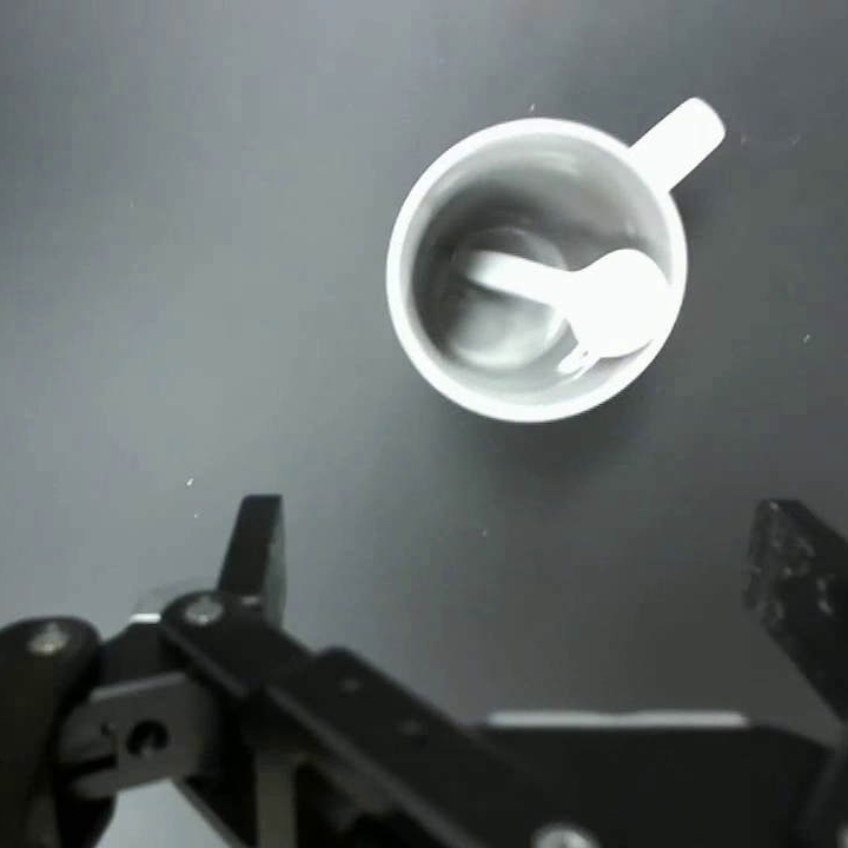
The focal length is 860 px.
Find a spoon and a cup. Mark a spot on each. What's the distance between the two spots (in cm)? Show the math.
Spoon: pixel (618, 305), depth: about 25.7 cm
Cup: pixel (524, 409), depth: about 25.4 cm
Difference across the image: about 4.2 cm
Depth difference = 25.7 - 25.4 = 0.3 cm
Straight-line distance = sqrt(difference across the image^2 + depth difference^2) = sqrt(4.2^2 + 0.3^2) = 4.2 cm
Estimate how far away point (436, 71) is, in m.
0.370
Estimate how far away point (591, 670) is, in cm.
39.0
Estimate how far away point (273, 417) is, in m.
0.390
